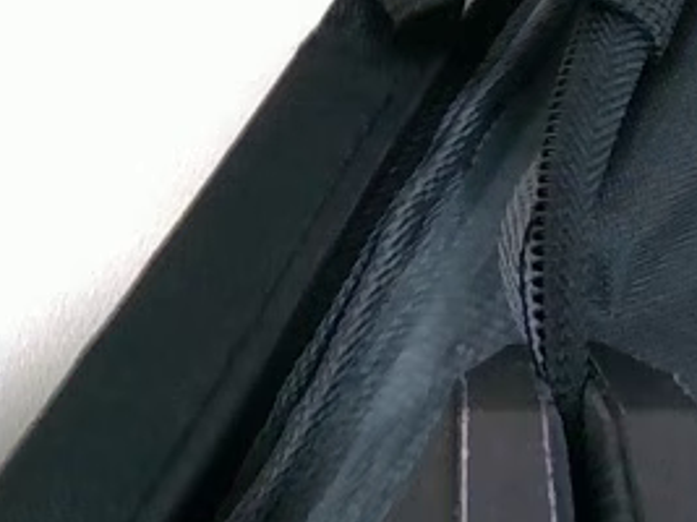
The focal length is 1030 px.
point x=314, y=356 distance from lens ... 0.105 m
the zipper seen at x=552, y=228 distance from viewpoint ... 0.098 m
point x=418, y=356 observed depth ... 0.101 m
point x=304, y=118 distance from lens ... 0.113 m
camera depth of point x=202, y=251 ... 0.104 m
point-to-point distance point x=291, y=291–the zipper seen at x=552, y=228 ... 0.027 m
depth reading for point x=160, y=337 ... 0.099 m
